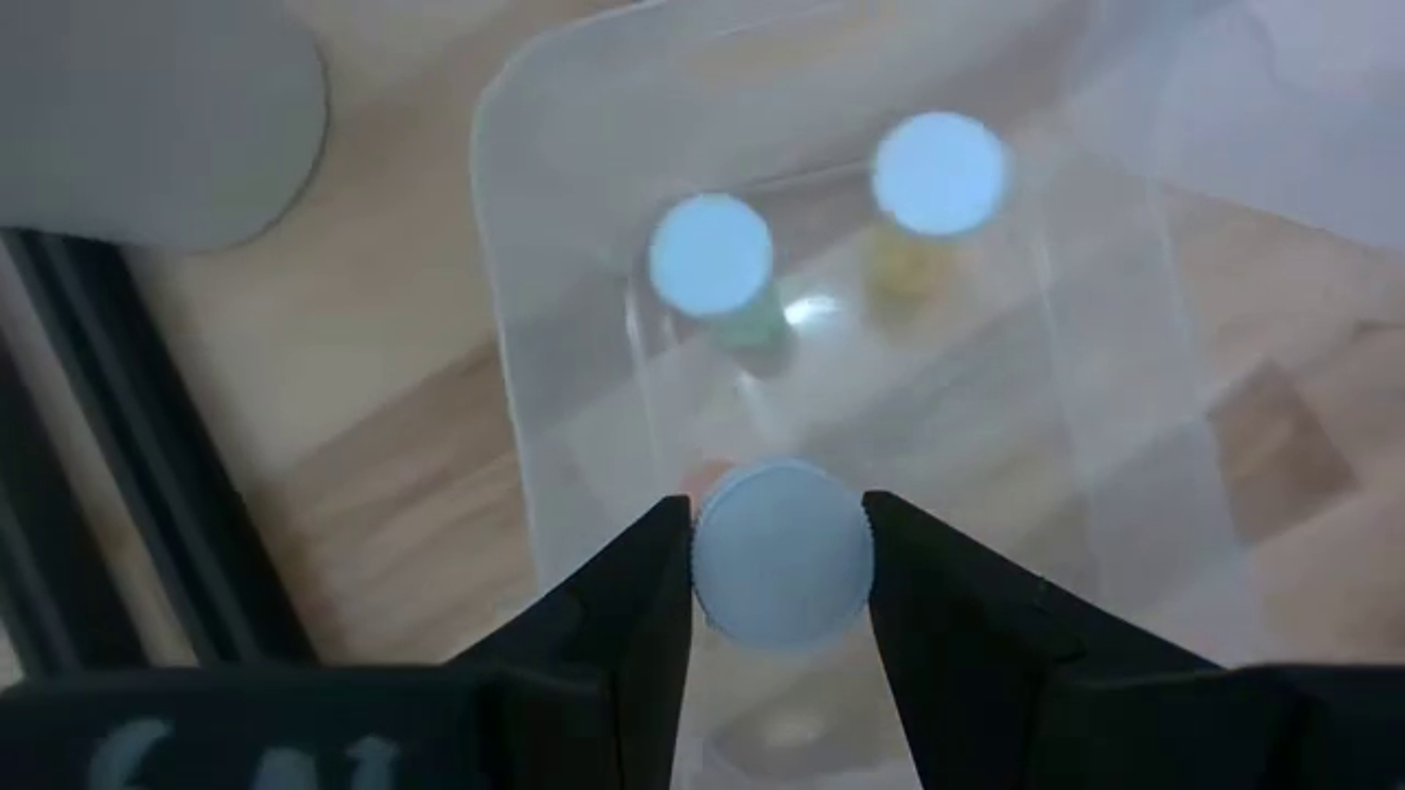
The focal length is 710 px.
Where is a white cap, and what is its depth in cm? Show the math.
Pixel: (938, 161)
Endpoints: (872, 173), (1006, 173)
Apparent span = 1006 - 872 = 134 px
Real span ≈ 2.6 cm
Distance from the camera = focal length * real span / apparent span = 710 * 2.6 / 134 = 13.8 cm
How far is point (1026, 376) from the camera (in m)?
0.199
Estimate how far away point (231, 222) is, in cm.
22.8
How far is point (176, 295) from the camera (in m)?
0.242
